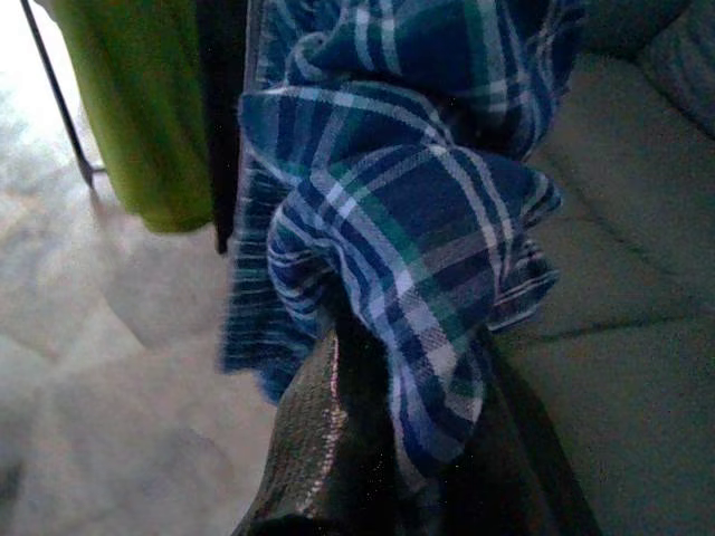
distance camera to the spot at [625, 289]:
42.6 centimeters
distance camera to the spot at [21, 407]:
79.9 centimeters
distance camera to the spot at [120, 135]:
56.0 centimeters
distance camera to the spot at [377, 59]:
7.1 centimeters
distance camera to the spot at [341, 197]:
6.4 centimeters
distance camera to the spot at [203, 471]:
71.9 centimeters
